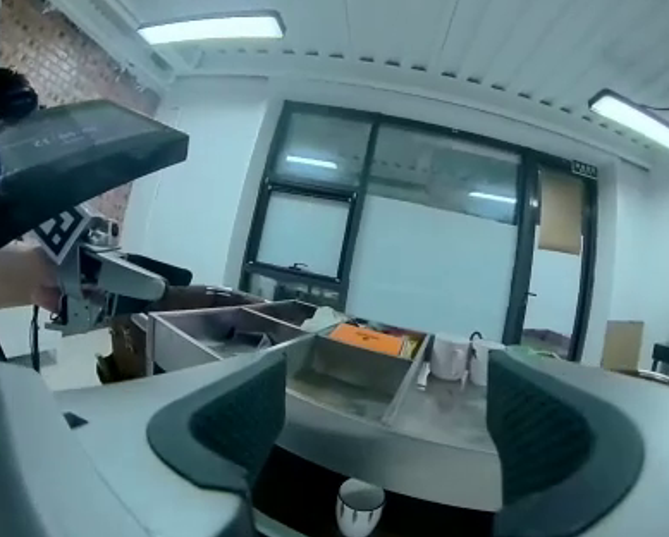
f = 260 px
The point at 549,43 or the point at 184,307: which one is nearer the camera?
=> The point at 184,307
I need to know which is nearer the camera, the point at 448,381 or the point at 277,274.
=> The point at 448,381
Give me the range from the camera to the point at 200,145.
=> Approx. 231 centimetres
Where along the depth axis is the point at 324,195, counting from the camera?
=> Approx. 241 centimetres
Check whether the distance from the camera to the point at 296,214 is below 400 centimetres.
=> Yes
